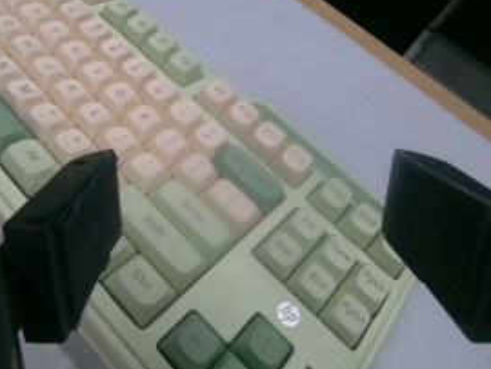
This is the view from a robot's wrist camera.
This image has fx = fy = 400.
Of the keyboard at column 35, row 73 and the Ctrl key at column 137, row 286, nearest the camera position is the Ctrl key.
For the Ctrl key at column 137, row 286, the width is 2.1 centimetres.
